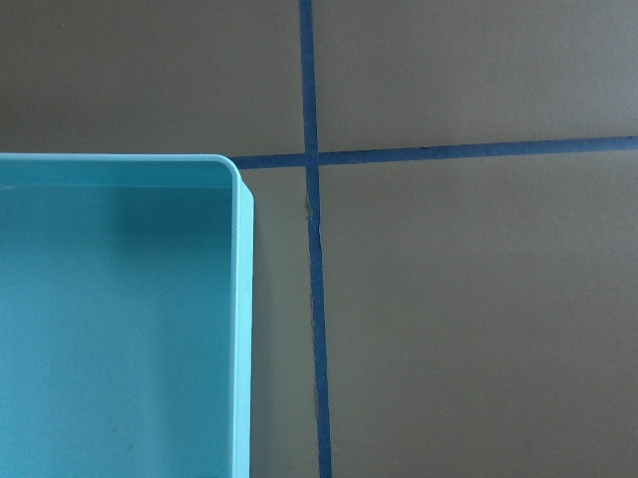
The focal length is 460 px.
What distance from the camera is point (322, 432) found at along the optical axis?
1.217 feet

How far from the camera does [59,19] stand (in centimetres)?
37.3

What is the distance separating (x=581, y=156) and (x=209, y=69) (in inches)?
11.94

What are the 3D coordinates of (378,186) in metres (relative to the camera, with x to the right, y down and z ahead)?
(0.046, -0.041, 0.368)

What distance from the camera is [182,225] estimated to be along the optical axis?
0.37 m

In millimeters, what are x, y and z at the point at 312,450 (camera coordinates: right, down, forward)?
(-6, 172, 371)

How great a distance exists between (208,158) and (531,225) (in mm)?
254

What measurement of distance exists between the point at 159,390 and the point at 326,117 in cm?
25.8

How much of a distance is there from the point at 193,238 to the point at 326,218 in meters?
0.11

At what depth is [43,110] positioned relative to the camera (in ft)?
1.23

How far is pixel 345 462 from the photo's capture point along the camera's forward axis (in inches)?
14.60

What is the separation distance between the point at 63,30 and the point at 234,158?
0.17 m

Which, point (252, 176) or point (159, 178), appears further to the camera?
point (252, 176)

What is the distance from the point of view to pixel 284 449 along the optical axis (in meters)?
0.37

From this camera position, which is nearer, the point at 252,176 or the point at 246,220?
the point at 246,220

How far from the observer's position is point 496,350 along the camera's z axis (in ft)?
1.20

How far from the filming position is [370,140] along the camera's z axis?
367 mm

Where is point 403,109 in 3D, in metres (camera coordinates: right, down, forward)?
(0.066, -0.102, 0.366)

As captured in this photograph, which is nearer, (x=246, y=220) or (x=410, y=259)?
(x=246, y=220)

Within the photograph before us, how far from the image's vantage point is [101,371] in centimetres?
37.2

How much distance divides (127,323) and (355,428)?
0.664 ft
